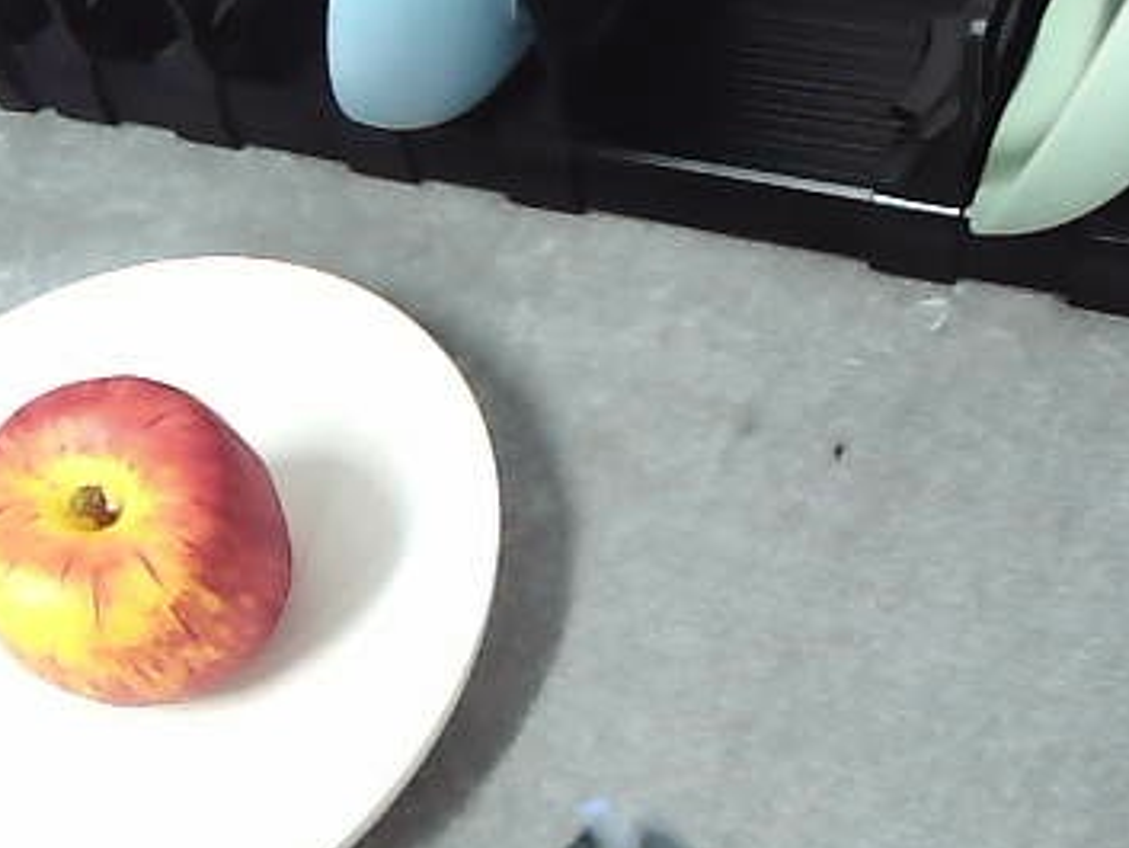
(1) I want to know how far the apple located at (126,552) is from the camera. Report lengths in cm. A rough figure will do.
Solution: approximately 31 cm
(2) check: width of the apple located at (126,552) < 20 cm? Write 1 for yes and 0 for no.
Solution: 1
